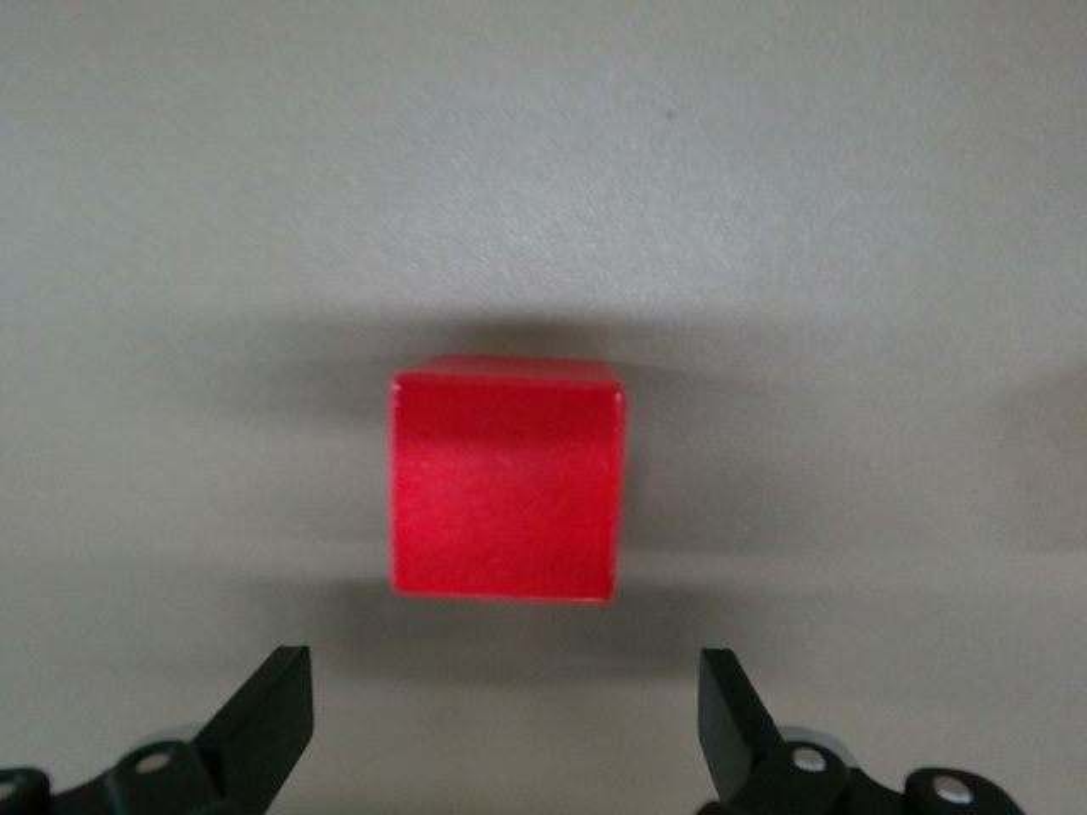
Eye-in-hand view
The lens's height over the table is 7.1 in.
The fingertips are 1.2 in off the table.
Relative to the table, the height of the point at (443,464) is 1.8 in.
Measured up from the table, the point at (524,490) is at 1.8 in.
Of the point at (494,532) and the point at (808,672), the point at (494,532) is higher.
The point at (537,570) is 1.8 in above the table.
